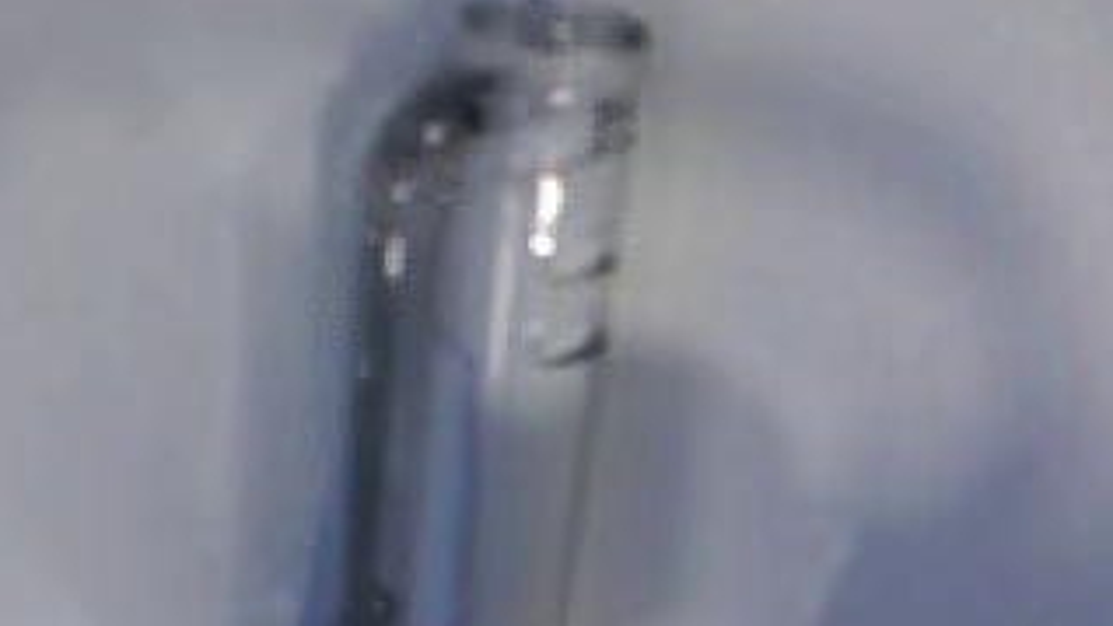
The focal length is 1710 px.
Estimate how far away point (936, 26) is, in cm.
10.0
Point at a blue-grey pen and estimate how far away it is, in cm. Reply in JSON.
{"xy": [502, 162], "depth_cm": 9.6}
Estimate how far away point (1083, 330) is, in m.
0.105
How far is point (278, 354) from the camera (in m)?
0.109
